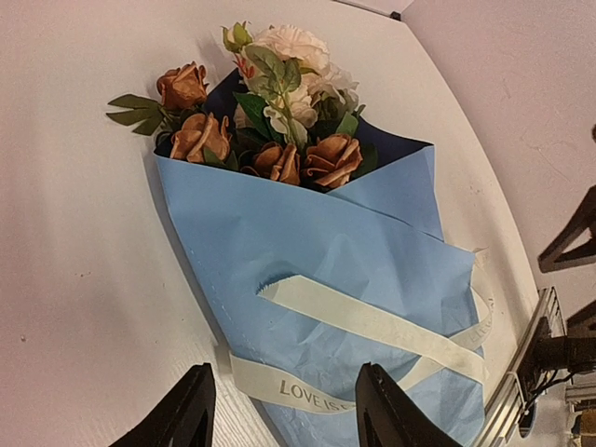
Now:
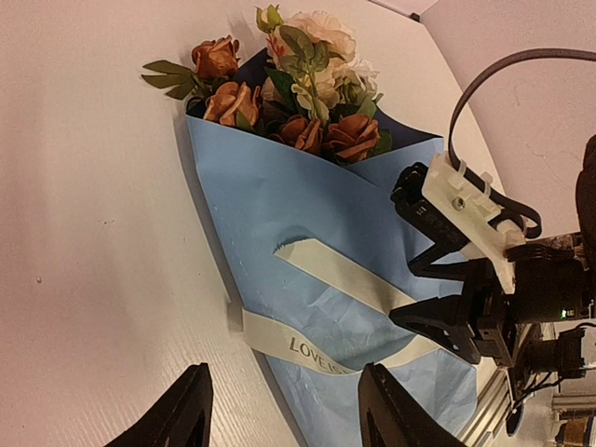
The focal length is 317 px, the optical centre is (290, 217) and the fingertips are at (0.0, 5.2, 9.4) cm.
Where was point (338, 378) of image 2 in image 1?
[336, 415]
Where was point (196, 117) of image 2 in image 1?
[164, 156]
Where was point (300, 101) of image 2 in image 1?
[274, 126]
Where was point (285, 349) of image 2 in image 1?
[276, 393]
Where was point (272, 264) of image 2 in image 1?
[256, 306]
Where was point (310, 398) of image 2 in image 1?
[308, 435]
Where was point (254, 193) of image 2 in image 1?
[231, 232]
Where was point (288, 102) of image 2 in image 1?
[261, 129]
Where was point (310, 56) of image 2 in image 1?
[281, 75]
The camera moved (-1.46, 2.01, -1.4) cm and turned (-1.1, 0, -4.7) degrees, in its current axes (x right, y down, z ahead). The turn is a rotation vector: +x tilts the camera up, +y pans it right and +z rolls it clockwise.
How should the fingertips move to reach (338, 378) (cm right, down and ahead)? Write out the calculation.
Match in image 1: (336, 415)
Lens distortion: too large to triangulate
Depth by eye ≈ 21.6 cm
Right of the camera ≈ 3.7 cm
Down from the camera ≈ 12.1 cm
From the fingertips = (right, down, depth) - fingertips = (3.7, 12.1, 21.6) - (0.0, 5.2, 9.4) = (3.7, 6.9, 12.2) cm
Would the fingertips close on that exact spot? no
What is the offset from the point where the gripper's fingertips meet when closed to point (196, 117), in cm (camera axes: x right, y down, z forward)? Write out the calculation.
Match in image 1: (164, 156)
Lens distortion: too large to triangulate
Depth by eye ≈ 21.6 cm
Right of the camera ≈ -6.8 cm
Down from the camera ≈ -7.3 cm
From the fingertips = (right, down, depth) - fingertips = (-6.8, -7.3, 21.6) - (0.0, 5.2, 9.4) = (-6.8, -12.5, 12.2) cm
Would the fingertips close on that exact spot? no
